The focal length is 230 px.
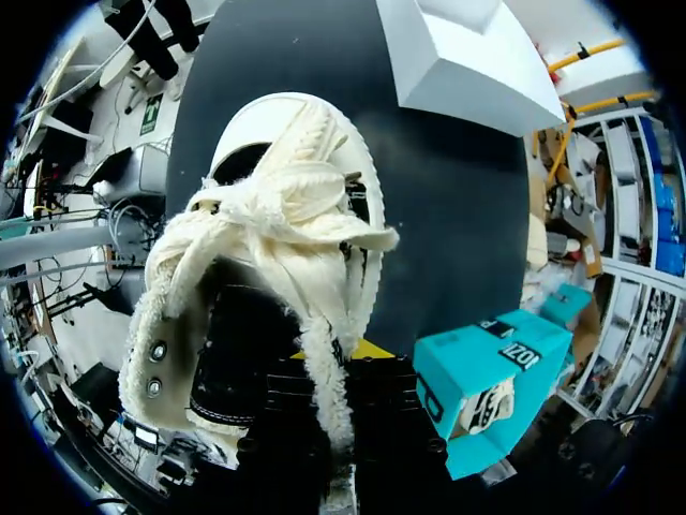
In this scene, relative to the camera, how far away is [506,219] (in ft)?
1.150

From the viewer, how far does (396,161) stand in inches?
12.30

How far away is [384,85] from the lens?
0.955 ft

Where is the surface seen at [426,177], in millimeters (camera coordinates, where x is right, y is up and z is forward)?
(126, 121, 321)

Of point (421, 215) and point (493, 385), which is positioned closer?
point (493, 385)

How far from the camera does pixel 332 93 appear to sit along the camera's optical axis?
0.284 m

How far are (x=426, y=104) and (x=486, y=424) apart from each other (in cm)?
61.8

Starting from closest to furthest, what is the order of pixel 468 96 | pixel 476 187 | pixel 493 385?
pixel 493 385, pixel 468 96, pixel 476 187

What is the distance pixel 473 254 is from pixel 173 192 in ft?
1.677

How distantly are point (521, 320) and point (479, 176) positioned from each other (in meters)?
0.293

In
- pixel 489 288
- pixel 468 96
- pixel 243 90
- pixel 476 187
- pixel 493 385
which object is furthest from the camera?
pixel 489 288

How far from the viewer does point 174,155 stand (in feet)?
0.867

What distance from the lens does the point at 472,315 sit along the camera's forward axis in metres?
0.368

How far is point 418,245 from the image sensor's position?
1.094ft

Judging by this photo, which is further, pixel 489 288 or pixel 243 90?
pixel 489 288

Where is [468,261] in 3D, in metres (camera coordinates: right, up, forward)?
(0.215, -0.010, 0.350)

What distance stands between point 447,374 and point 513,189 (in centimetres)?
36.6

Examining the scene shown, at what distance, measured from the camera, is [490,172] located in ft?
1.095

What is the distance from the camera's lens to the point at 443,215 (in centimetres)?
33.2

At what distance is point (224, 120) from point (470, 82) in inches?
14.03

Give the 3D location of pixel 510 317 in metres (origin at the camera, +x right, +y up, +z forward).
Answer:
(0.341, -0.126, 0.361)

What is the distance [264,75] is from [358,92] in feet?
0.521

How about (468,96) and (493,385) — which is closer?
(493,385)
